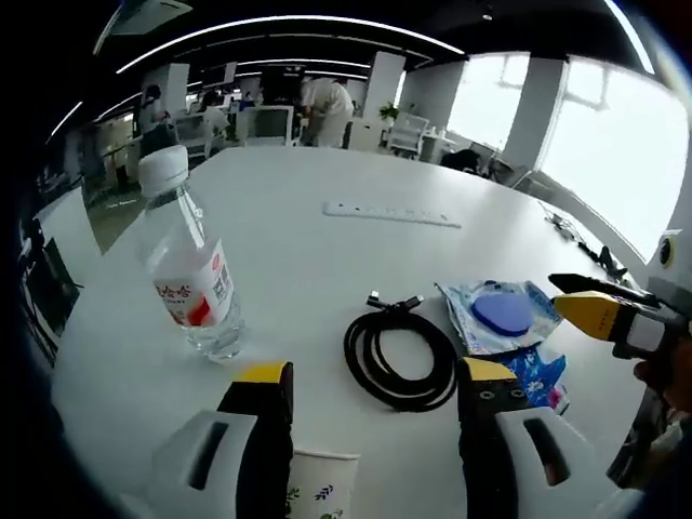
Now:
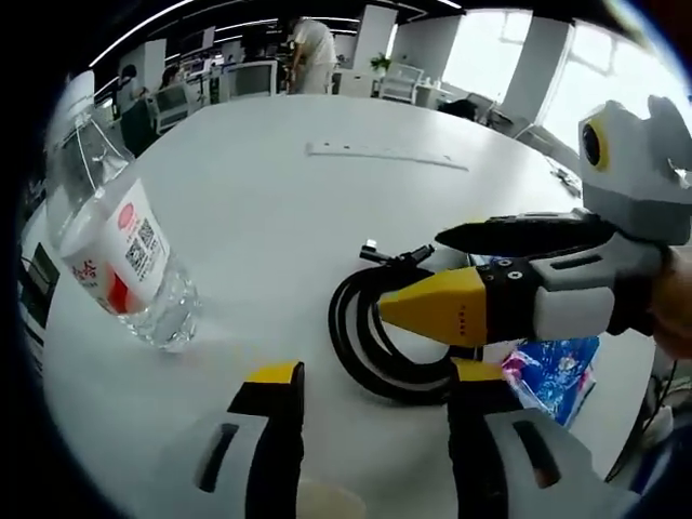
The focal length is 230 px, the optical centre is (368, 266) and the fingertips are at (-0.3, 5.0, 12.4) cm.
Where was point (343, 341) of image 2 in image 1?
[353, 363]
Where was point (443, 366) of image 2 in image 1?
[429, 382]
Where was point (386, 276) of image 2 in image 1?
[385, 318]
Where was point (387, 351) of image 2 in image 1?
[386, 371]
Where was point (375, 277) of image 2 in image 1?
[377, 319]
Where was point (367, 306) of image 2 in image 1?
[370, 340]
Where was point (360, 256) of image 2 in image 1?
[367, 303]
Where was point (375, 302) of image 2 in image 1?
[377, 337]
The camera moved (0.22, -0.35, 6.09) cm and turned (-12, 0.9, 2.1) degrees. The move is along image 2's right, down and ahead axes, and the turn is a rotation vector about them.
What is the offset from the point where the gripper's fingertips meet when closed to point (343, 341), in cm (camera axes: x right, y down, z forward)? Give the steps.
Match in image 1: (353, 363)
Lens distortion: too large to triangulate
Depth by eye ≈ 14.0 cm
Right of the camera ≈ -1.6 cm
Down from the camera ≈ 4.7 cm
Offset = (right, down, depth) - fingertips = (-1.6, 4.7, 14.0) - (-0.3, 5.0, 12.4) = (-1.3, -0.3, 1.6) cm
Between the fingers? no
